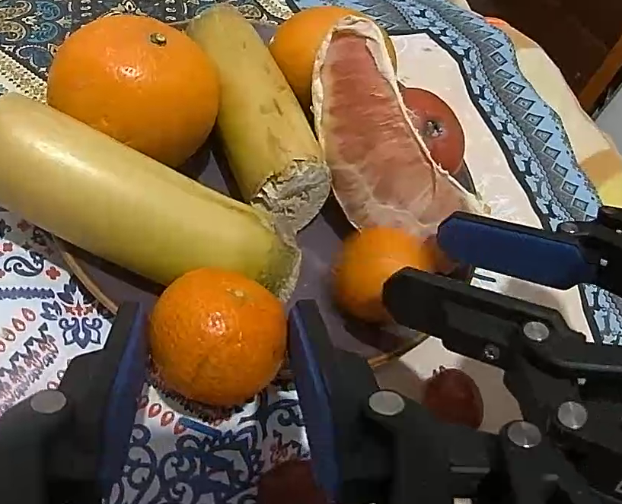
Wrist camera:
Measured in 3D, the distance from point (124, 312) to point (415, 440) is 2.9 inches.
By my estimate, point (269, 279) is 5.5 inches from the camera.
Between point (294, 99) and point (269, 279), the distance is 3.1 inches.
Between point (220, 252) and point (124, 312), the object deeper in the scene is point (220, 252).
